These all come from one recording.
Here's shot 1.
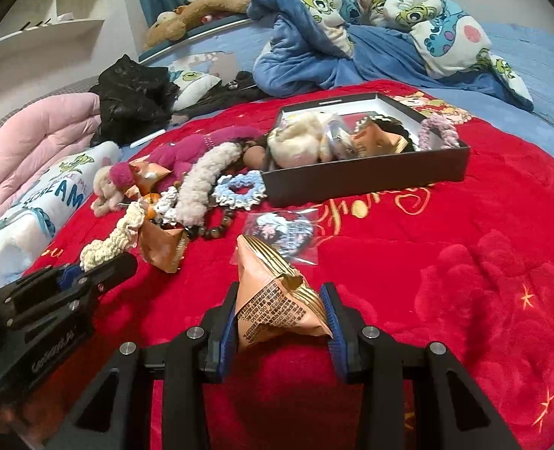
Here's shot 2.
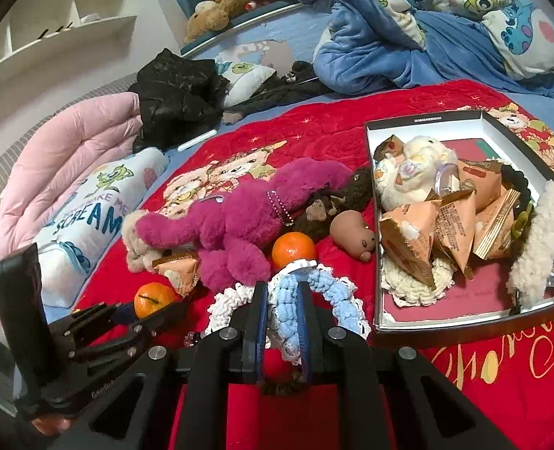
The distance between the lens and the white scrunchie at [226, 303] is 172 millimetres.
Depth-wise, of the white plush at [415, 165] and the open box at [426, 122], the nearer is the white plush.
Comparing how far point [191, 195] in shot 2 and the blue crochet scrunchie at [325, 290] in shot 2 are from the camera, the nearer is the blue crochet scrunchie at [325, 290] in shot 2.
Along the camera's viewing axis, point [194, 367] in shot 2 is 57 millimetres out.
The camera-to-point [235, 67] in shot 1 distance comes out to 1129 millimetres.
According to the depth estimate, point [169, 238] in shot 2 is 224 millimetres from the camera.
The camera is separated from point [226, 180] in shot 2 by 416 millimetres.
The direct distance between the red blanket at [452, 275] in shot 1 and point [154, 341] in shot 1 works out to 208 millimetres.
